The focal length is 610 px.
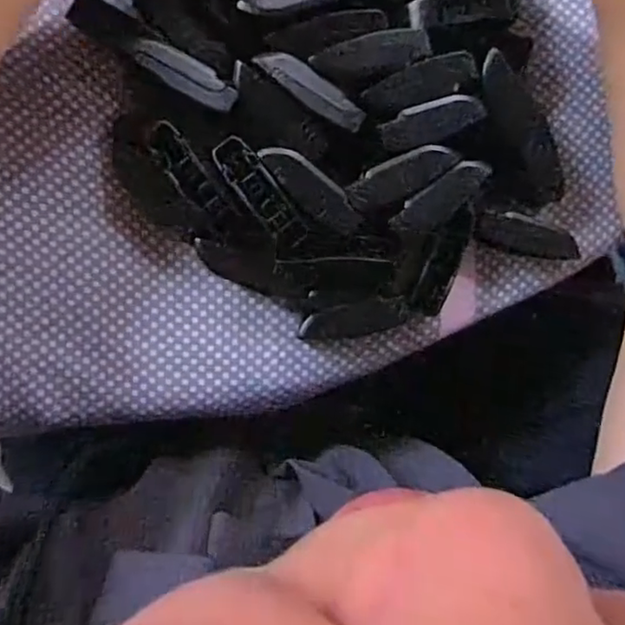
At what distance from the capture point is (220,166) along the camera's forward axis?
0.273m

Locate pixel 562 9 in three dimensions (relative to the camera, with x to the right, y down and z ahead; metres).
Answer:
(0.131, -0.158, 0.312)

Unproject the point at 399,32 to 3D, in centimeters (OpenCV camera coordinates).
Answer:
(3.9, -12.6, 27.0)

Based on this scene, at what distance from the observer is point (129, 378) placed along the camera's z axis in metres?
0.300

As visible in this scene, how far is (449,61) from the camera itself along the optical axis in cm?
27.5

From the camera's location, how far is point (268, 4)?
0.263 meters

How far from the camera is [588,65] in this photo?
1.033 ft

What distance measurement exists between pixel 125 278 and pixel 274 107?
10.9 centimetres

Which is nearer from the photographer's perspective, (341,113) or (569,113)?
(341,113)

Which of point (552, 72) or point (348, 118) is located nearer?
point (348, 118)

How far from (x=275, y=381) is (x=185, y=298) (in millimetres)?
61

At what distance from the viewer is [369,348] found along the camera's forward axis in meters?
0.316

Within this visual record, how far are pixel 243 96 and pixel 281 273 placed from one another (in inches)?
3.20

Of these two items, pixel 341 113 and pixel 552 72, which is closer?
pixel 341 113

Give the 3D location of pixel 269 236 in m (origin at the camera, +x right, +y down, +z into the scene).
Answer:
(-0.020, -0.034, 0.275)

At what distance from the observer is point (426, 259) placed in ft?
0.965

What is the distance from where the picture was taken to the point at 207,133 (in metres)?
0.270

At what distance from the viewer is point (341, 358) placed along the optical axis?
1.032ft

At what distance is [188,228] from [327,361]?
3.78 inches

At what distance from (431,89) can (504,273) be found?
0.104m

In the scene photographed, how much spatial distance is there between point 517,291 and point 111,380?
0.694ft
